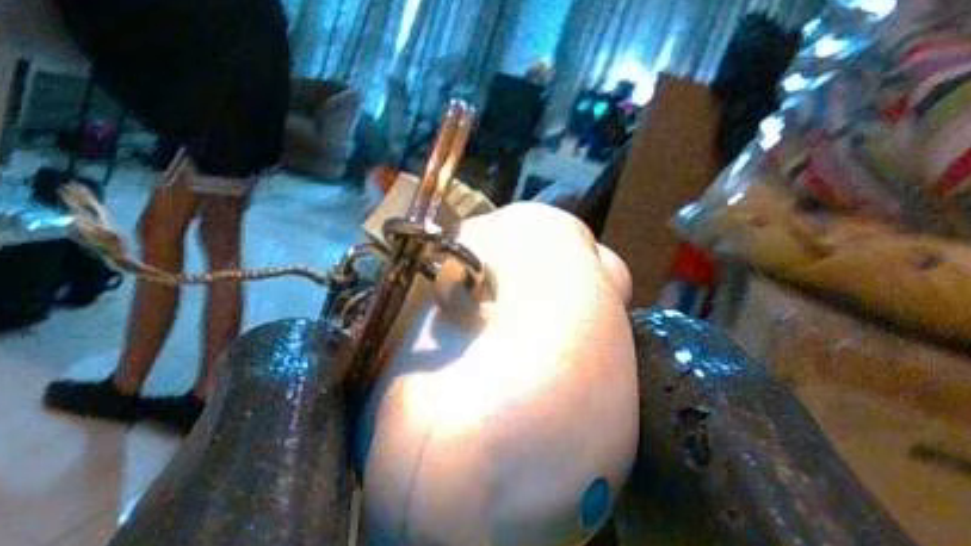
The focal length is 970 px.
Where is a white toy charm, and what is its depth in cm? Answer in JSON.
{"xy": [495, 442], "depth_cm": 7.3}
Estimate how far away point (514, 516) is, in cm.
7.4
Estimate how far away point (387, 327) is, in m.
0.083
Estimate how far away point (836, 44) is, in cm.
68.2
